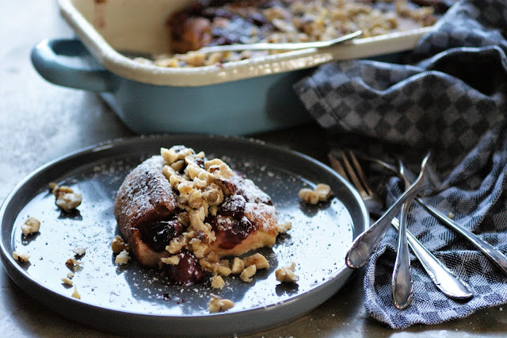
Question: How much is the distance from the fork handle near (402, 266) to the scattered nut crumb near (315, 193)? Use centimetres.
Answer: That's roughly 9.3 cm.

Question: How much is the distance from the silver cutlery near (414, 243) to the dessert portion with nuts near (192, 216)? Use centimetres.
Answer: That's roughly 13.8 cm.

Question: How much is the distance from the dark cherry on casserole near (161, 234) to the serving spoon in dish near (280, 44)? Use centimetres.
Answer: That's roughly 23.9 cm.

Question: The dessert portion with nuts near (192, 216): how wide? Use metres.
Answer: That'd be about 0.096 m.

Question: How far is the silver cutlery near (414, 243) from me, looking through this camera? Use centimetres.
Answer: The depth is 57.8 cm.

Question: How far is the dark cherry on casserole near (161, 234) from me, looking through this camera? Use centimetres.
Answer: Around 54.1 cm.

